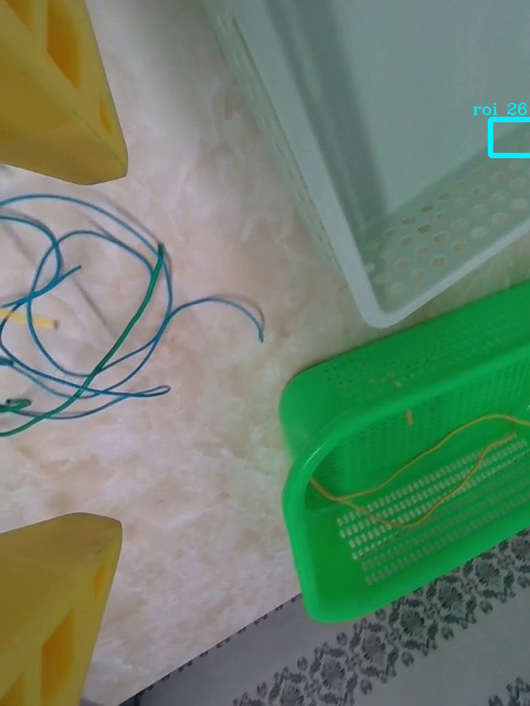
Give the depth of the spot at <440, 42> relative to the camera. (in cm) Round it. 25 cm
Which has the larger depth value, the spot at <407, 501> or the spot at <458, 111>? the spot at <407, 501>
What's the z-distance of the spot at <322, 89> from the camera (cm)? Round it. 24 cm
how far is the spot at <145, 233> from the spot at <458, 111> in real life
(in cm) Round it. 22 cm
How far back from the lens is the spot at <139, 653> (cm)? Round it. 47 cm
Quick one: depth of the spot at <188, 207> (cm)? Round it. 25 cm
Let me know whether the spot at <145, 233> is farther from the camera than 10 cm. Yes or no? yes
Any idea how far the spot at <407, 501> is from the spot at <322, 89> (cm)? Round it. 40 cm
